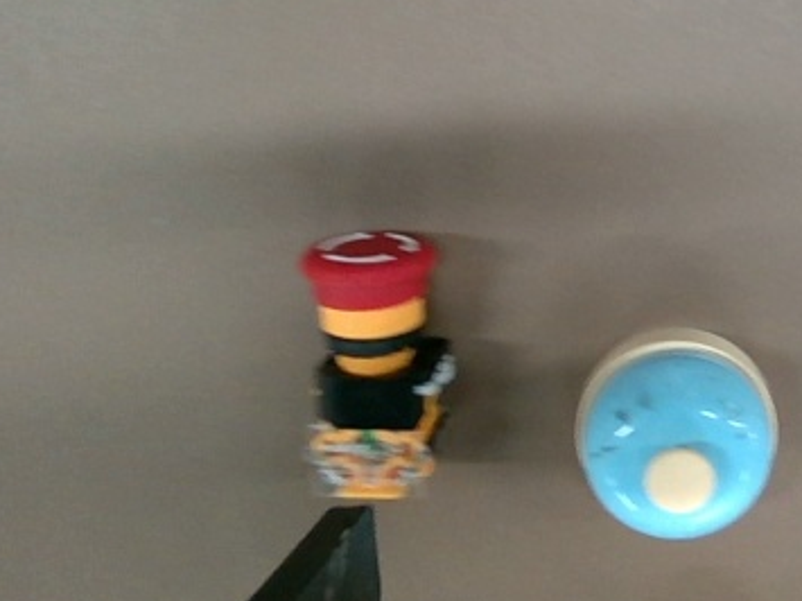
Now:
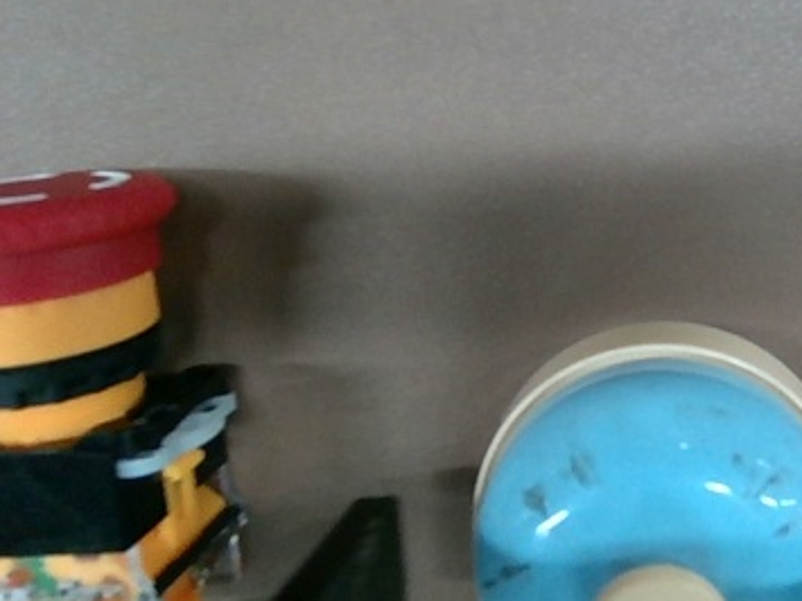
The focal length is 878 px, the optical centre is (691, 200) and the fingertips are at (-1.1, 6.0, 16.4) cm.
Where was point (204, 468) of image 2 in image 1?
[436, 391]
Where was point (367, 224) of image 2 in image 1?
[527, 268]
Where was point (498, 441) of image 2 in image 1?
[594, 386]
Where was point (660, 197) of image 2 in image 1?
[686, 260]
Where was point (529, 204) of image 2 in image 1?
[615, 260]
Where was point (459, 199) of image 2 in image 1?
[577, 256]
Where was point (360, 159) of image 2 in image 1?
[525, 233]
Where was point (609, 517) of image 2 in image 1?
[658, 426]
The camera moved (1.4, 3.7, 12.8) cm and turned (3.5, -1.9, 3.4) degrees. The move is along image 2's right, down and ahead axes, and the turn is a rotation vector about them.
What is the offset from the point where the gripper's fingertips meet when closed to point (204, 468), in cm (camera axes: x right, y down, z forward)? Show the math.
Match in image 1: (436, 391)
Lens distortion: small
Without the rotation = (436, 391) rotated by (-3.5, 1.9, -3.4) degrees = (477, 460)
Disparity in x = 477 − 204 = 273 px
Pixels from centre = 477 − 691 = -214 px
Depth = (focal length × move right − pixels from centre × move ahead) / disparity = (878 × 1.4 − (-214) × 12.8) / 273 = (1229.2 − (-2739.2)) / 273 = 3968.4 / 273 = 14.5 cm
Right of the camera ≈ -8.2 cm
Down from the camera ≈ 4.5 cm
Offset = (right, down, depth) − fingertips = (-8.2, 4.5, 14.5) − (-1.1, 6.0, 16.4) = (-7.1, -1.5, -1.9) cm
Would closing now pinch that exact spot? no
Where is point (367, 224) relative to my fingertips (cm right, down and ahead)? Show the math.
Match in image 1: (527, 268)
Lens distortion: small
Without the rotation = (527, 268) rotated by (-3.5, 1.9, -3.4) degrees = (562, 331)
Disparity in x = 562 − 367 = 195 px
Pixels from centre = 562 − 691 = -129 px
Depth = (focal length × move right − pixels from centre × move ahead) / disparity = (878 × 1.4 − (-129) × 12.8) / 195 = (1229.2 − (-1651.2)) / 195 = 2880.4 / 195 = 14.8 cm
Right of the camera = (x − centre x) × depth / focal length = (367 − 691) × 14.8 / 878 = -5.5 cm
Down from the camera = (y − centre y) × depth / focal length = (224 − 200) × 14.8 / 878 = 0.4 cm
Offset = (right, down, depth) − fingertips = (-5.5, 0.4, 14.8) − (-1.1, 6.0, 16.4) = (-4.4, -5.6, -1.6) cm
Would closing now pinch that exact spot? no
